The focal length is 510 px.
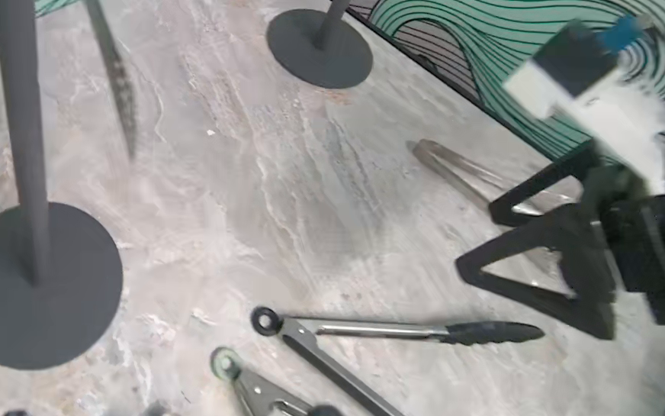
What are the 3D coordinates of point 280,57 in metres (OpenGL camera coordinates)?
(-0.066, 0.178, -0.647)

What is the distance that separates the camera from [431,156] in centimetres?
64.4

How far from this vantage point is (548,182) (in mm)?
417

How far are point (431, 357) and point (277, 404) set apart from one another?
0.496ft

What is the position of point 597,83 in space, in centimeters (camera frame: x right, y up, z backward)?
(13.4, 6.6, -32.6)

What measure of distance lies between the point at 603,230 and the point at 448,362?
8.99 inches

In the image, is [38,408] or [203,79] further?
[203,79]

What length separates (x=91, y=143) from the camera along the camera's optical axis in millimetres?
482

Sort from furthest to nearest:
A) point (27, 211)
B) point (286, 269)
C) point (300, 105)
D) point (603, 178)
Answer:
point (300, 105), point (286, 269), point (603, 178), point (27, 211)

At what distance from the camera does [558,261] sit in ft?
1.156

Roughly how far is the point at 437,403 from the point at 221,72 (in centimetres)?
37.9

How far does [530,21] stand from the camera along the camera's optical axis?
0.730 meters

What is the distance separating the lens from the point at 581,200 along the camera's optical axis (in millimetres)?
337

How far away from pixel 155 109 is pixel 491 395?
0.397 m

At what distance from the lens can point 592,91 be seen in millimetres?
327

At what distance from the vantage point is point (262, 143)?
56.8 cm

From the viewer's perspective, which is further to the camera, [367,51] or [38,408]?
[367,51]

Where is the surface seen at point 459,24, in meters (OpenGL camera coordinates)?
(0.165, 0.241, -0.772)

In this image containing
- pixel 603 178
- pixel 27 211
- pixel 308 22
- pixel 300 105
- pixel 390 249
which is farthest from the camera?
pixel 308 22

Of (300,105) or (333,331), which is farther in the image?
(300,105)

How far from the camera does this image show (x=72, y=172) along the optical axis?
45.8 cm

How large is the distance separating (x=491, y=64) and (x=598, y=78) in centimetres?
47.9

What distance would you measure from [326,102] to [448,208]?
0.555 feet
